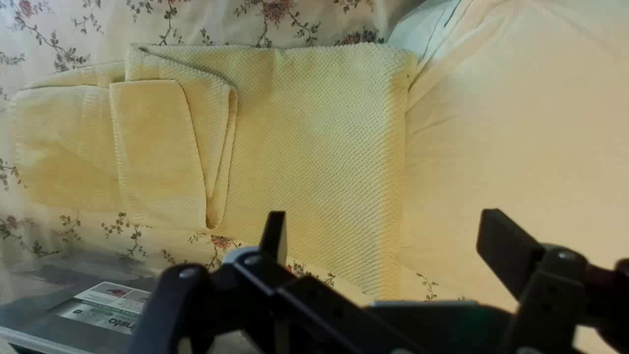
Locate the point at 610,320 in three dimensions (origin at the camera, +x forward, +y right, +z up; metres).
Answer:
(0.113, 0.092, -0.044)

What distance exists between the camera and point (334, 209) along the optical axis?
45.1cm

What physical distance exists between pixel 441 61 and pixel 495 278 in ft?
0.888

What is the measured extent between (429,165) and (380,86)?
112 mm

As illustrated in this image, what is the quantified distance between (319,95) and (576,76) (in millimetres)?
273

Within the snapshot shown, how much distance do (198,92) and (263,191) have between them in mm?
164

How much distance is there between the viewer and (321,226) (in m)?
0.467

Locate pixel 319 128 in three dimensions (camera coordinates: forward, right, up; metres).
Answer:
(0.456, 0.004, 0.063)

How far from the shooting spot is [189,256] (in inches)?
23.94

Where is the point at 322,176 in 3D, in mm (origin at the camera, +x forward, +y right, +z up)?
(458, 8, 2)

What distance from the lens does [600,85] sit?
0.356 m

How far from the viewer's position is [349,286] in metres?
0.497

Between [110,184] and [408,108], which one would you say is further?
[110,184]

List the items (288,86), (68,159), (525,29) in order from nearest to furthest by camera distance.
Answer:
(525,29) < (288,86) < (68,159)

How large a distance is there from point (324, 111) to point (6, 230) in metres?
0.613

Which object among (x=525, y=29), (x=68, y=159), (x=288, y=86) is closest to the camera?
(x=525, y=29)

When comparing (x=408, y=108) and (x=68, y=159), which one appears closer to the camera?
(x=408, y=108)

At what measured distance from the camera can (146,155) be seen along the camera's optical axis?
0.543 metres

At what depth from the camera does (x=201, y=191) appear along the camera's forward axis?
538 mm

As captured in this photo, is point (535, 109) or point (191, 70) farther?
point (191, 70)

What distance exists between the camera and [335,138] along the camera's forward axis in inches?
17.46

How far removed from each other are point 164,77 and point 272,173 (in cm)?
20.6

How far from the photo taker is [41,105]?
55.4 centimetres
